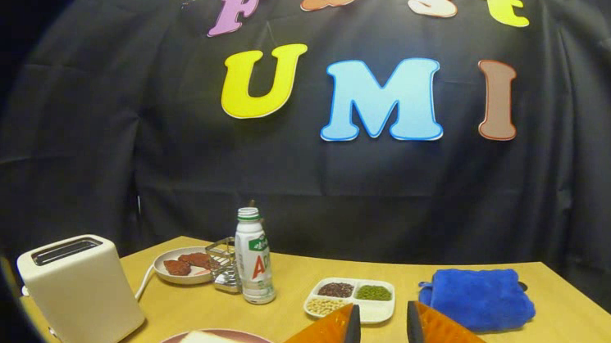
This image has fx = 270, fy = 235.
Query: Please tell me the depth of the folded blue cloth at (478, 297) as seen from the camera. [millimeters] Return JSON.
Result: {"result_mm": 303}
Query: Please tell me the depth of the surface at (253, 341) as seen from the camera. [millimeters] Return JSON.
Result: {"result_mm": 304}
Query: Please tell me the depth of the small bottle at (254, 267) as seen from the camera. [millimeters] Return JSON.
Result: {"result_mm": 444}
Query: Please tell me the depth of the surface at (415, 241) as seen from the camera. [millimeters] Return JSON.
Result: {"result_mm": 705}
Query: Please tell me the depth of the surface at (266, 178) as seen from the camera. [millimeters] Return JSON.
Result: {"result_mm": 849}
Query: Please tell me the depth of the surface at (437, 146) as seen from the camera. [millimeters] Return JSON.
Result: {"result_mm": 703}
